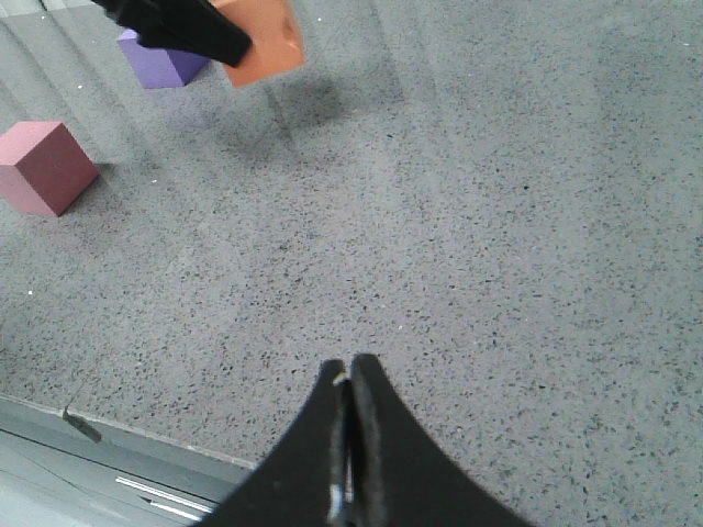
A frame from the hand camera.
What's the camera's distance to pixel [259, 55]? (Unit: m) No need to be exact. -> 0.41 m
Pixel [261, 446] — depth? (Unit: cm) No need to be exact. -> 28 cm
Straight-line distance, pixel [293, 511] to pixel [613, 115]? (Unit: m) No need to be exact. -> 0.39 m
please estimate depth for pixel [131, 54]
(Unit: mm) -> 596 mm
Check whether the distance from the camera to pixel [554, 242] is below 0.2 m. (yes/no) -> no
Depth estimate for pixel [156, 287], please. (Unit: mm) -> 384 mm
